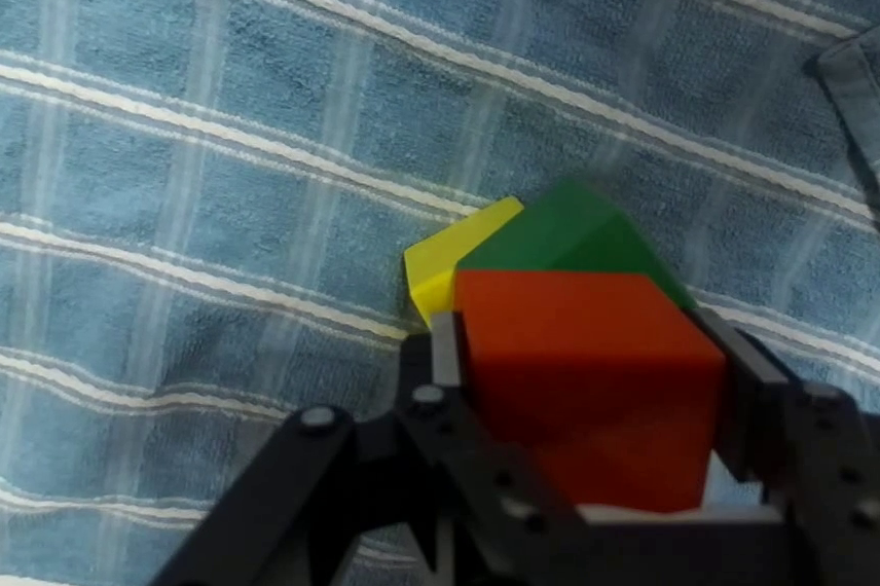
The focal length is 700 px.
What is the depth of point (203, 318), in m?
0.277
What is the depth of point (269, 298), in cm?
27.8
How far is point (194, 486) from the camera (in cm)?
30.9
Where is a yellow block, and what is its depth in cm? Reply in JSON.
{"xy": [435, 255], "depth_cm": 26.2}
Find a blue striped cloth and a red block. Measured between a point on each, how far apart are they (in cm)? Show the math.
Blue striped cloth: pixel (151, 101), depth: about 25.2 cm
Red block: pixel (594, 363), depth: about 13.6 cm
Difference in the image plane: about 15.3 cm
Depth difference = 25.2 - 13.6 = 11.6 cm
Total distance = sqrt(difference in the image plane^2 + depth difference^2) = sqrt(15.3^2 + 11.6^2) = 19.2 cm
